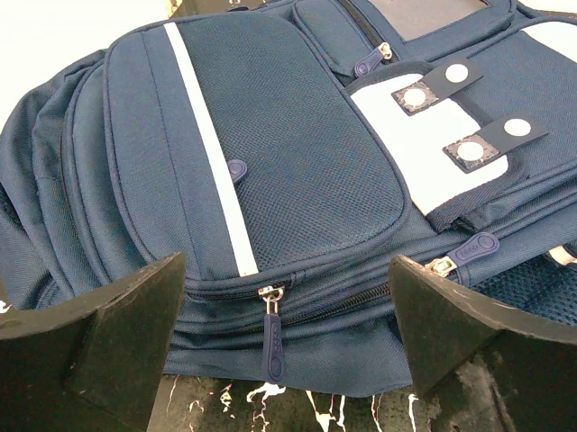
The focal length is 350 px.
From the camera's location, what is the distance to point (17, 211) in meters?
0.20

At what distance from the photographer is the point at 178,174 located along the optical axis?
0.20 m

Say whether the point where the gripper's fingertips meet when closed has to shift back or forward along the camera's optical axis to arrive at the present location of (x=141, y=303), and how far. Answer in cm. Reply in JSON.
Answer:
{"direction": "back", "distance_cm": 4.1}

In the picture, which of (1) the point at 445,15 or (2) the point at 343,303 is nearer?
(2) the point at 343,303

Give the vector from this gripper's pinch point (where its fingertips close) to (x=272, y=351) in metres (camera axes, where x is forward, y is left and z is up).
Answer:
(0.013, 0.006, -0.042)

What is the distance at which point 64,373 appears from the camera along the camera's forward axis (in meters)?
0.07

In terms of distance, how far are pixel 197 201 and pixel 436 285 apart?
5.26 inches

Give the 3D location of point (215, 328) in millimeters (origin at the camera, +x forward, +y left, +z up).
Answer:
(179, 38, -56)

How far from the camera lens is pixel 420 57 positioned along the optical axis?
271 millimetres

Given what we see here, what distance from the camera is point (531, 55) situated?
0.814 feet

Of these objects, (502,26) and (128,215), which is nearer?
(128,215)

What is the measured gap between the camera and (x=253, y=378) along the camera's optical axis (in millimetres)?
181

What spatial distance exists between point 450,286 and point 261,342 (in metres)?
0.10

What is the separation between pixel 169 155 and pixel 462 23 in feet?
0.84

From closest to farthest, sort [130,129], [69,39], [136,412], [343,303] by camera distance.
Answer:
[136,412], [343,303], [130,129], [69,39]

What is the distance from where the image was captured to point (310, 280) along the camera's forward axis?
0.595 ft

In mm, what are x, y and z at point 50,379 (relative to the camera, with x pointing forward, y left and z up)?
(68, 47, -31)

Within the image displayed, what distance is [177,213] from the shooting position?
0.19 meters

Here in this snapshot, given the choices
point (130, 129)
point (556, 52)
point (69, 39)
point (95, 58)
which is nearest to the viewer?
point (130, 129)

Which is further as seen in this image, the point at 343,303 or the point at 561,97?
the point at 561,97

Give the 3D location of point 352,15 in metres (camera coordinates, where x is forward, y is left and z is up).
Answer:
(0.293, -0.053, 0.172)

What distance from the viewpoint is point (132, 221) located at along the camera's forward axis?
0.19 metres

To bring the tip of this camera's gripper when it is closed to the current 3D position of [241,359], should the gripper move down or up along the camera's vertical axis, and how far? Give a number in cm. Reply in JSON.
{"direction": "down", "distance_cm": 5.0}

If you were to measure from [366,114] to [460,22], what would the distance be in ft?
0.43

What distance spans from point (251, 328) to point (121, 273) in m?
0.08

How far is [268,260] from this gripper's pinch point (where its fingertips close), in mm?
31

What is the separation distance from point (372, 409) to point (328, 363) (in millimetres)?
52
